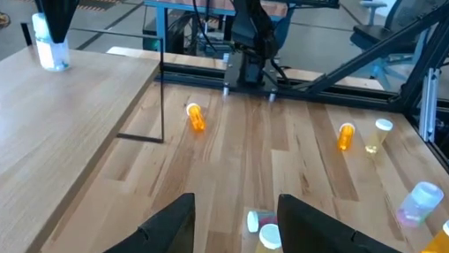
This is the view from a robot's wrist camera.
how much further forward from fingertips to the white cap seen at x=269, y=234 161 millimetres
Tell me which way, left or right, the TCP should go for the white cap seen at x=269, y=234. right
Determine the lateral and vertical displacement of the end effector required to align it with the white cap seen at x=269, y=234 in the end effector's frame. 47 millimetres to the right, 124 millimetres down
